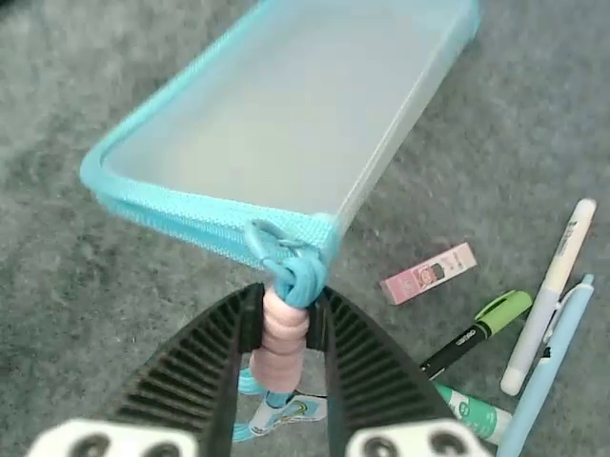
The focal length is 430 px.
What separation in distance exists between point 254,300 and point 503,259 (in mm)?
221

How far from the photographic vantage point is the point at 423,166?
29.2 centimetres

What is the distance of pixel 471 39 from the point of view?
315 millimetres

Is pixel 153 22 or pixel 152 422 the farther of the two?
pixel 153 22

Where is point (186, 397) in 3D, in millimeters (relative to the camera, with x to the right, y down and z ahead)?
(-25, 33, 84)

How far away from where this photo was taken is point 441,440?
7.5 cm

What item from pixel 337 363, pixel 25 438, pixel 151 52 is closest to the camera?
pixel 337 363

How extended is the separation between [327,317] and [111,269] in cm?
18.3

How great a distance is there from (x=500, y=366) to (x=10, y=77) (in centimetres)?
35.4

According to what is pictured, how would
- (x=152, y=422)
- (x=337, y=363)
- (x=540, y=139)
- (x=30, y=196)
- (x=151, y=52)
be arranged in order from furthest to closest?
(x=540, y=139), (x=151, y=52), (x=30, y=196), (x=337, y=363), (x=152, y=422)

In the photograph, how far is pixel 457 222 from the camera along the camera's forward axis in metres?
0.288

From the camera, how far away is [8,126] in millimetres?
258

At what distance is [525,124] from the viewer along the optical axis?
0.309m

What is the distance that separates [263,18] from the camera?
0.914 feet

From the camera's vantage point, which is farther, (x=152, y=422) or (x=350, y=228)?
(x=350, y=228)

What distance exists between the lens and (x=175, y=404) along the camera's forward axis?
0.082 m

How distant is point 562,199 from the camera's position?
0.302 metres

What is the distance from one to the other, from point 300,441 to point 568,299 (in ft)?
0.630

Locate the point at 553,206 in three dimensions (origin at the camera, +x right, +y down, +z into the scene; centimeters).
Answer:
(16.6, -1.6, 30.0)

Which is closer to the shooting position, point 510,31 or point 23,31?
point 23,31

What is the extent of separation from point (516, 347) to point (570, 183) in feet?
0.409

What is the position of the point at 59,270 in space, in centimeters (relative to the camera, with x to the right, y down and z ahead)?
(-14.6, 2.4, 24.7)

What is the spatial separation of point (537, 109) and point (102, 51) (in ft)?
0.982
